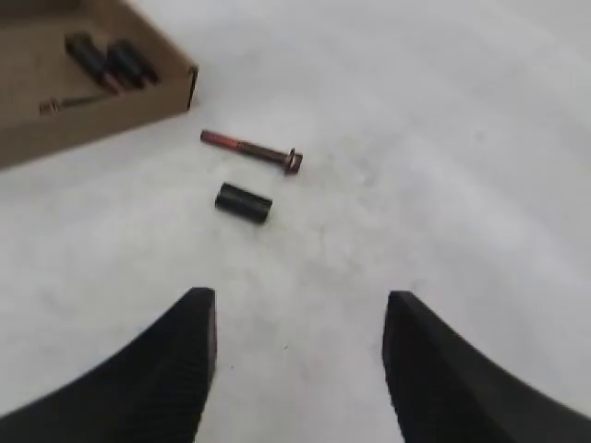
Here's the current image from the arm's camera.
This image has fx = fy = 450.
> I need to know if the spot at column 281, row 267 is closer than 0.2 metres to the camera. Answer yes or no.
No
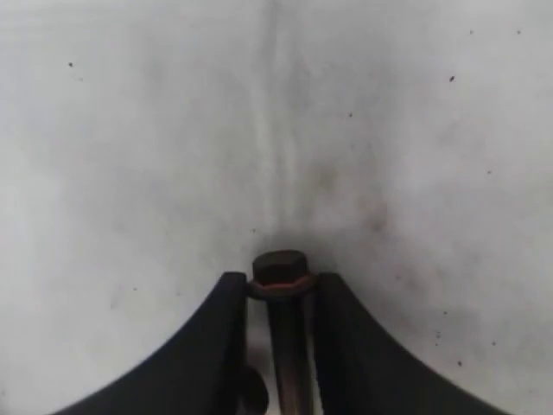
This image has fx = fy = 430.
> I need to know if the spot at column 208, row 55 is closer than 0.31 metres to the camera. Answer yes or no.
Yes
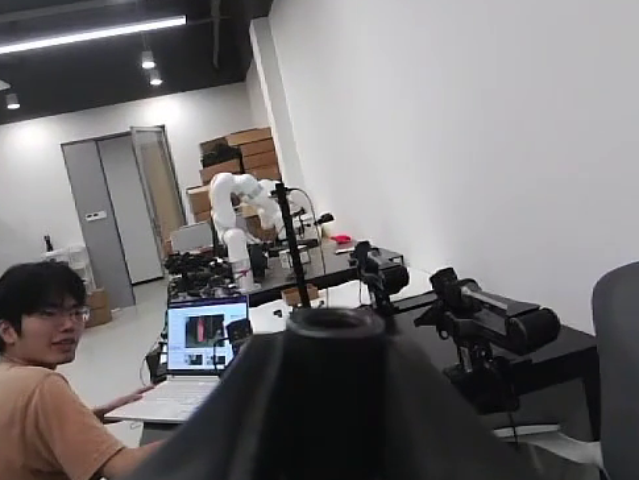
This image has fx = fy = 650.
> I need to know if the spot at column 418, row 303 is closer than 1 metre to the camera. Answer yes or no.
No
